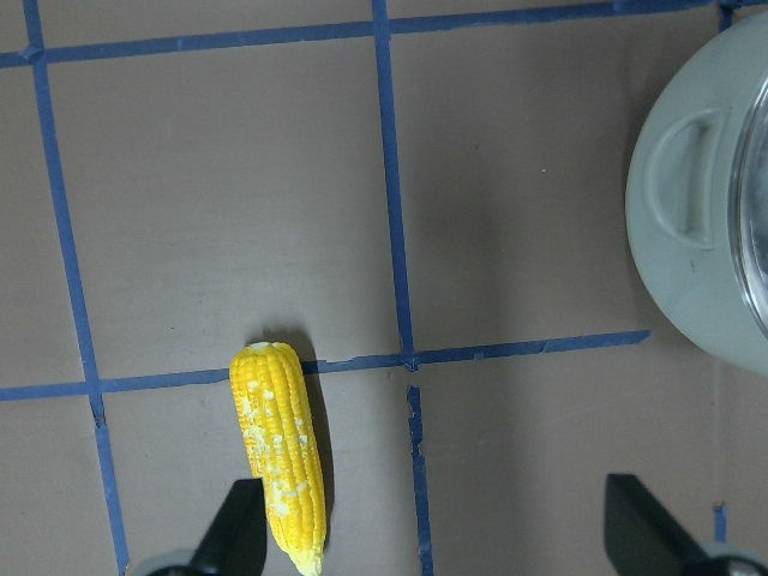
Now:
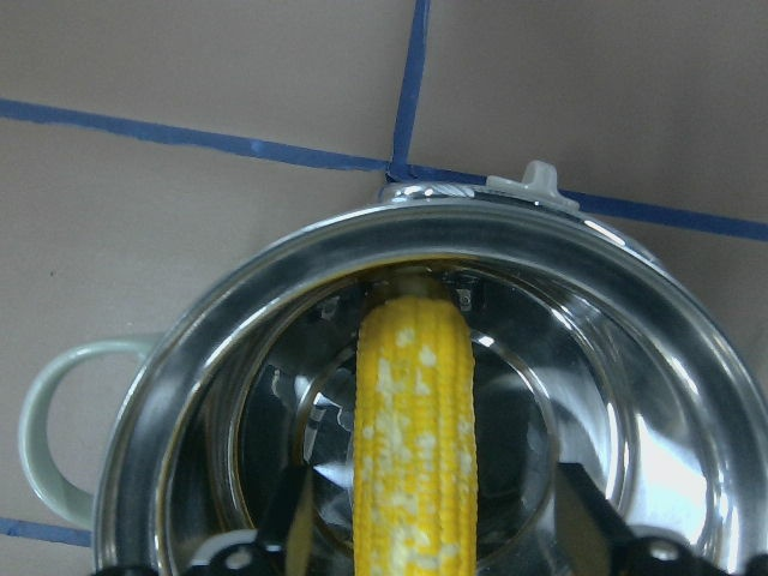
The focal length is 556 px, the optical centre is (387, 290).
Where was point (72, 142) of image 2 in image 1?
[478, 36]
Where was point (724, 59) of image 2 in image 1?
out of view
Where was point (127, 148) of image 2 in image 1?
[521, 30]
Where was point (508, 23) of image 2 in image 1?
out of view
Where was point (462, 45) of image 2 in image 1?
out of view
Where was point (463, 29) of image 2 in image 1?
out of view
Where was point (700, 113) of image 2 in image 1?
out of view
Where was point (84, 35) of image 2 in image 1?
out of view
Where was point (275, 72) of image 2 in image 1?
out of view
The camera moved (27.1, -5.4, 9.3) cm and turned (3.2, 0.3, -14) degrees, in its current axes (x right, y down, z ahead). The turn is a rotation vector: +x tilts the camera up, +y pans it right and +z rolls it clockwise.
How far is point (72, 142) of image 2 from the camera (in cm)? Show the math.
In image 1: (478, 36)
Lens distortion: small
Without the rotation = (478, 36) rotated by (-3.2, -0.3, 14) degrees = (527, 101)
Shift in x = 527 - 72 = 455 px
Pixels from centre = 527 - 387 = 140 px
Depth = (focal length * move right - pixels from centre * move ahead) / shift = (556 * 27.1 - 140 * 9.3) / 455 = (15067.6 - 1302) / 455 = 13765.6 / 455 = 30.3 cm
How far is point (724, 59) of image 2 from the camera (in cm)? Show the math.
In image 1: out of view, so can't triangulate
Estimated depth: about 29.9 cm
